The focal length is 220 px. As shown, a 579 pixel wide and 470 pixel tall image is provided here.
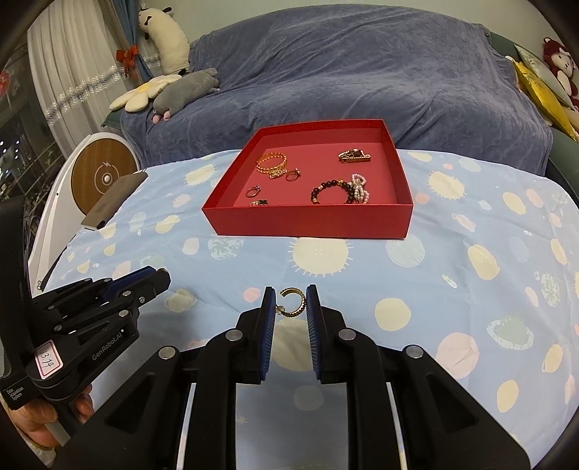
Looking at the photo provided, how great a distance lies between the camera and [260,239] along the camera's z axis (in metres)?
0.269

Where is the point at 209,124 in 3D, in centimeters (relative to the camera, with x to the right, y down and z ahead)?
(-35.4, -48.6, 85.2)

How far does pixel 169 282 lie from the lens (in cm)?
17.1

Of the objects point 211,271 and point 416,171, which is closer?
point 211,271

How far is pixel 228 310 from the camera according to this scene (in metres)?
0.214

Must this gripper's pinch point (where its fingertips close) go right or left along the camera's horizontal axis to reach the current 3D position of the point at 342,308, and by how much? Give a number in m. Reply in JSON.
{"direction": "right", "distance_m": 0.047}

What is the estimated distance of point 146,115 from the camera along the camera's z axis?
954 mm

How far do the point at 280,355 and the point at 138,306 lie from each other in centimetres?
12.5

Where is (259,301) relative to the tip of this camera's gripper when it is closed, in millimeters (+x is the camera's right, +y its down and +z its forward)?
(-32, 31, 87)

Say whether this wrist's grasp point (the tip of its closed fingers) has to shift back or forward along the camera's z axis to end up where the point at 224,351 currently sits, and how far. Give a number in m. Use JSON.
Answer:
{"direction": "back", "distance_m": 0.060}

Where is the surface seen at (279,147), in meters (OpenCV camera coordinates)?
(-0.022, -0.177, 0.426)

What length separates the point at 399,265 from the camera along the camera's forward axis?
0.211 m

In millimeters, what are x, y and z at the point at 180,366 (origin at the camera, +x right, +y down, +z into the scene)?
(-39, 47, 62)

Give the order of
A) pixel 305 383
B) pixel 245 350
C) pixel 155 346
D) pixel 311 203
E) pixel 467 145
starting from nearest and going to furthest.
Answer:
pixel 245 350 → pixel 305 383 → pixel 155 346 → pixel 311 203 → pixel 467 145

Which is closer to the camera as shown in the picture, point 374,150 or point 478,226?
point 478,226

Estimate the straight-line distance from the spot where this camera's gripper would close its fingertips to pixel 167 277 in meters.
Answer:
0.114

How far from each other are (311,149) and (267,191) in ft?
0.436

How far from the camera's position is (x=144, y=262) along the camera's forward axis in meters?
0.283

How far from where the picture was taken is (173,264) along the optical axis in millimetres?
270

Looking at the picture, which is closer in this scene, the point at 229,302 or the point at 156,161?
the point at 229,302

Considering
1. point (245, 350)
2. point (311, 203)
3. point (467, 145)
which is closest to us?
point (245, 350)

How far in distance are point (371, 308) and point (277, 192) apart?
0.212 m

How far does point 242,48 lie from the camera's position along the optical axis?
1.031 m

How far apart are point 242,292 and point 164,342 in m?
0.110

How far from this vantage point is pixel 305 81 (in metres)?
0.818

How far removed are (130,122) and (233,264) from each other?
4.212 ft

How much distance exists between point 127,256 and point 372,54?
1.239 metres
